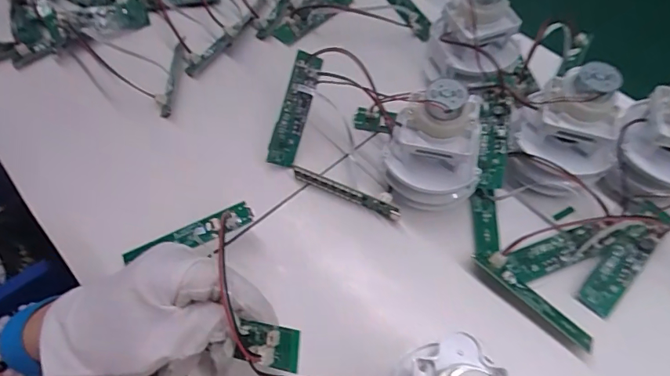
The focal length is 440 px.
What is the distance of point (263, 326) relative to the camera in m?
0.229

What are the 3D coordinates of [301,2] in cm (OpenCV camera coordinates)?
(-3.1, -17.3, 41.7)

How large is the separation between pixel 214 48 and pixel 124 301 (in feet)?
0.832

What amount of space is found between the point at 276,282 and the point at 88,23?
0.280m

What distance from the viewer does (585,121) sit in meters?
0.270

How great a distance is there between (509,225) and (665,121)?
11.5 cm

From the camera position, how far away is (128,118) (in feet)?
1.243

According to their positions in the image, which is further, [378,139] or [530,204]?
[378,139]

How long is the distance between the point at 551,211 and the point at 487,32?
137 mm

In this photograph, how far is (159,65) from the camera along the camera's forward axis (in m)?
0.381

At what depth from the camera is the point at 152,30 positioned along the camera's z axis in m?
0.428

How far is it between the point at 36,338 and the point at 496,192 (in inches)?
11.39

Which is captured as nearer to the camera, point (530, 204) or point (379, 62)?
point (530, 204)

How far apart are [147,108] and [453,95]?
251mm

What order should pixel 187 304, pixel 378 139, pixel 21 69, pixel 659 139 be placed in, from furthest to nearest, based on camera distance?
pixel 21 69
pixel 378 139
pixel 659 139
pixel 187 304

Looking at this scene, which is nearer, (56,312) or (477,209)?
(56,312)

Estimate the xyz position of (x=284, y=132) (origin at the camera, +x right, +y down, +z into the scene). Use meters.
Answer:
(-0.036, -0.040, 0.324)

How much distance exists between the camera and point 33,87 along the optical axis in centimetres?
40.2

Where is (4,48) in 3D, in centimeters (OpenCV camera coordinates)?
(-29.4, -12.5, 40.6)

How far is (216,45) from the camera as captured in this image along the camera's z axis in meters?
0.401

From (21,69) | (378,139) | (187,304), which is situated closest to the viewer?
(187,304)

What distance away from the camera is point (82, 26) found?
391 mm

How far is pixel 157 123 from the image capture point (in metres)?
0.372
